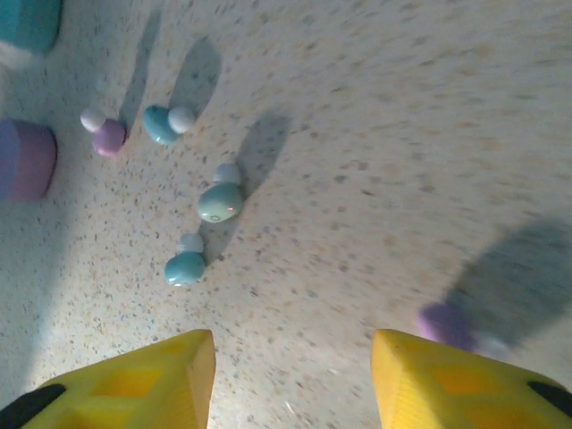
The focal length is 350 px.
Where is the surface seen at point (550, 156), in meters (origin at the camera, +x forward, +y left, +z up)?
(0.102, -0.078, 0.018)

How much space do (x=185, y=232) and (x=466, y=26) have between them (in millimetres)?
147

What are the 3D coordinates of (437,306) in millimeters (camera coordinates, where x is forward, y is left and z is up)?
(117, -50, -29)

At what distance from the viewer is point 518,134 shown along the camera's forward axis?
10.6cm

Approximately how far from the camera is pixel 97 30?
21.0cm

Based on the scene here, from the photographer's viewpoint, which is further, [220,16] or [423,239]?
[220,16]

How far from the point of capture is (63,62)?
0.230 m

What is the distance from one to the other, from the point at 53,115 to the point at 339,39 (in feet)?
0.695

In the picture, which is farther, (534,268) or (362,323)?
(362,323)

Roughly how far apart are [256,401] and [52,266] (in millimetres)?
187

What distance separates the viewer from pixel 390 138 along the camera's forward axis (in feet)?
0.412

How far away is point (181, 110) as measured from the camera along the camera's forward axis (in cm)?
16.6

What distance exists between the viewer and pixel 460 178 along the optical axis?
114mm

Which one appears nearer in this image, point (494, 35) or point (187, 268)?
point (494, 35)

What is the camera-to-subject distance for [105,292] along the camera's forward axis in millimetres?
219

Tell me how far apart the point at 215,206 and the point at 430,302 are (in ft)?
0.303

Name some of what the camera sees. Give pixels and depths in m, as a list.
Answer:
- pink-purple earbud (109, 136): 0.192 m
- table (429, 134): 0.119 m
- light blue earbud (161, 123): 0.167 m
- purple case (25, 161): 0.221 m
- blurred purple earbud (444, 323): 0.108 m

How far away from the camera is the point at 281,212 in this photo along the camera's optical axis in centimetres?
15.0
